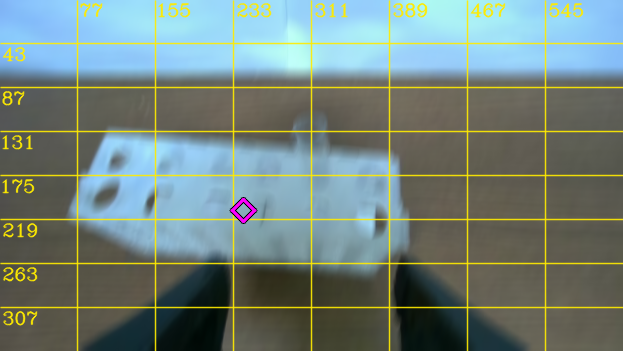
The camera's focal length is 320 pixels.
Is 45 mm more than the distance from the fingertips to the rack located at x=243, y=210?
No.
